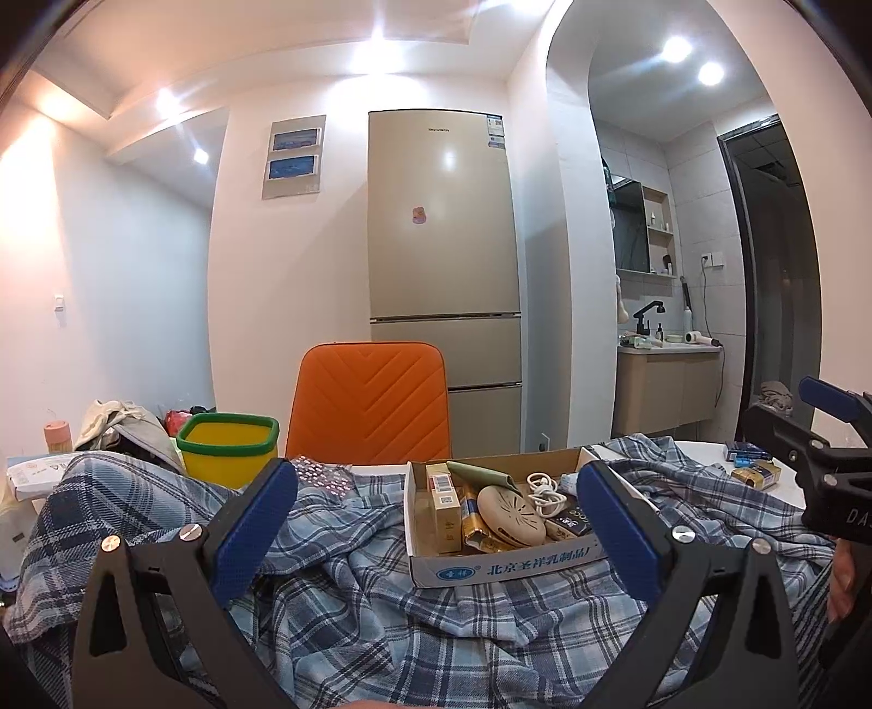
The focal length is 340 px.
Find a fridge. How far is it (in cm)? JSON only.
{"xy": [443, 250], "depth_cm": 107.3}
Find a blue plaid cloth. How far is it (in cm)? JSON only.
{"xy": [331, 614], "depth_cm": 19.3}
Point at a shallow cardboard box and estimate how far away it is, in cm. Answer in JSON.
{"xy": [431, 569], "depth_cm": 23.1}
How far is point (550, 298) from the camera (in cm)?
140.4
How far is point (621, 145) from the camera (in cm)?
160.6
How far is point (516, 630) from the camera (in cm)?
17.1
